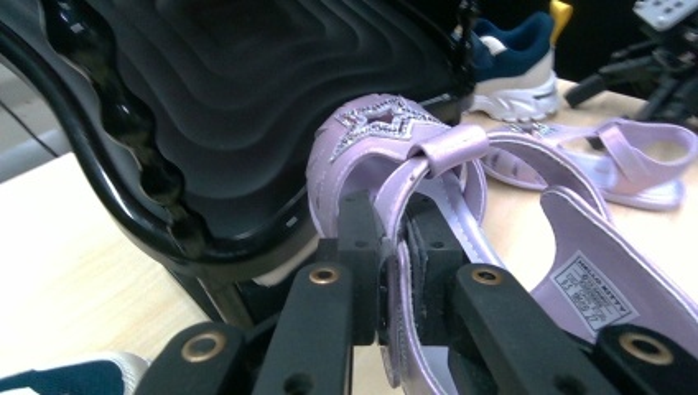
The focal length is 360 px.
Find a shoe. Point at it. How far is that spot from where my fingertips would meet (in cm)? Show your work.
Where the fingertips would meet: at (379, 221), depth ≈ 11.4 cm
Shoe: at (514, 94), depth ≈ 39.5 cm
Ahead = object depth − fingertip depth = 39.5 − 11.4 = 28.1 cm
Right of the fingertips ≈ 17.4 cm
Down from the fingertips ≈ -12.2 cm
Distance = √(ahead² + right² + down²) = √(28.1² + 17.4² + (-12.2)²) = 35.2 cm
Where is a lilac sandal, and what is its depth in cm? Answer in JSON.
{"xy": [636, 178], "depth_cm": 29.7}
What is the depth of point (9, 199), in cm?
35.4
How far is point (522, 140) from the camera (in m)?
0.110
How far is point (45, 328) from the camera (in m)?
0.256
